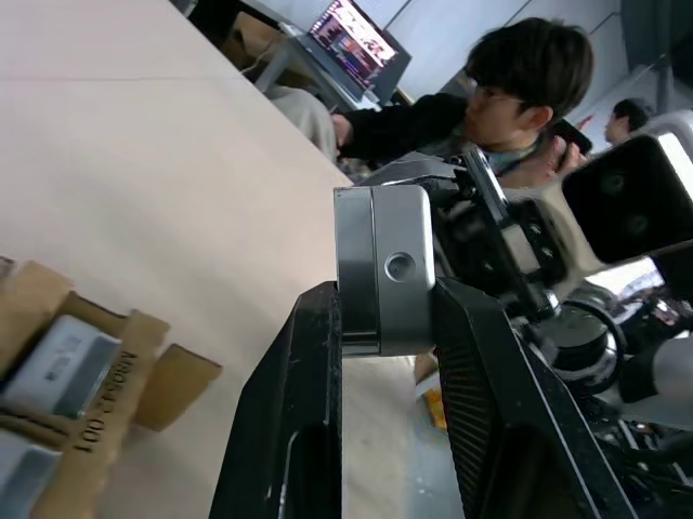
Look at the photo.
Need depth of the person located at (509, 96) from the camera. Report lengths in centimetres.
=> 86.8 cm
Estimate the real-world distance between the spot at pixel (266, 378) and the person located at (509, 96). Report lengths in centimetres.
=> 94.1 cm
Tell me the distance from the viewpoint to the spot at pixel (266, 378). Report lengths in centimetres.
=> 6.8 cm
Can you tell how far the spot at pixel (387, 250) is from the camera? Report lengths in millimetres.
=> 99 mm
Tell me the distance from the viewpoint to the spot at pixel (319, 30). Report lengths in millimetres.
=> 1418 mm
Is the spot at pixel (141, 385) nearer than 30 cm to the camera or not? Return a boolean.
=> true
